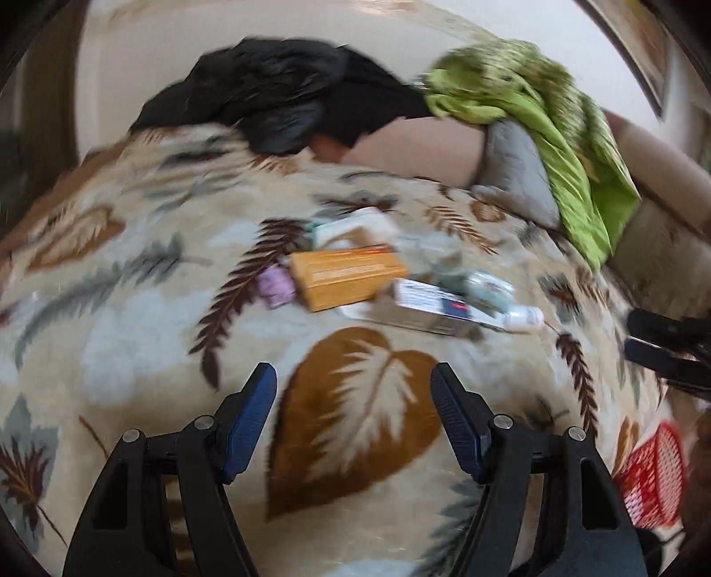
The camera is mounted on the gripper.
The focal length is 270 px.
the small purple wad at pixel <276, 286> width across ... 3 centimeters.
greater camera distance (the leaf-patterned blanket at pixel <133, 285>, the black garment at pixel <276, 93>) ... The black garment.
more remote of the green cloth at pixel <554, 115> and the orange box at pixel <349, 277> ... The green cloth.
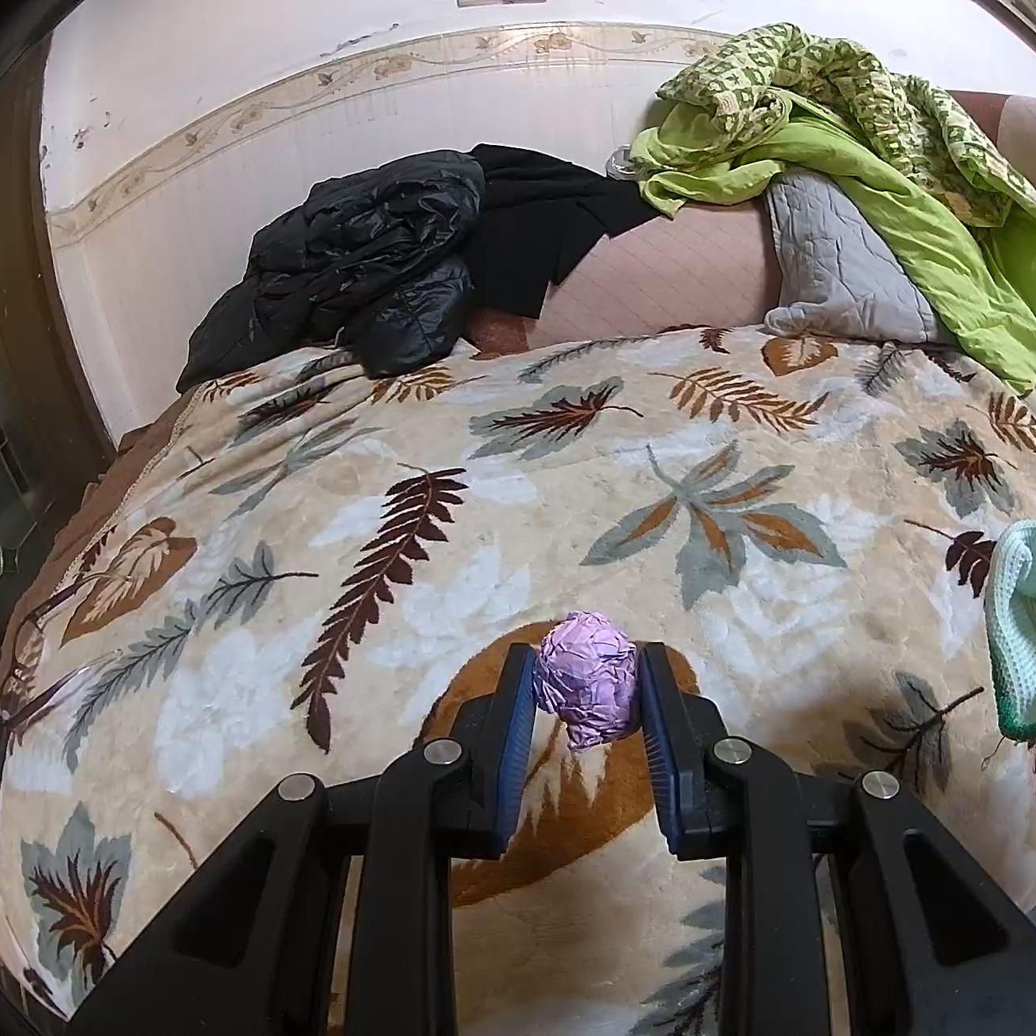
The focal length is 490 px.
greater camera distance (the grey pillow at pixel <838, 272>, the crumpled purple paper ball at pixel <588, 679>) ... The grey pillow.
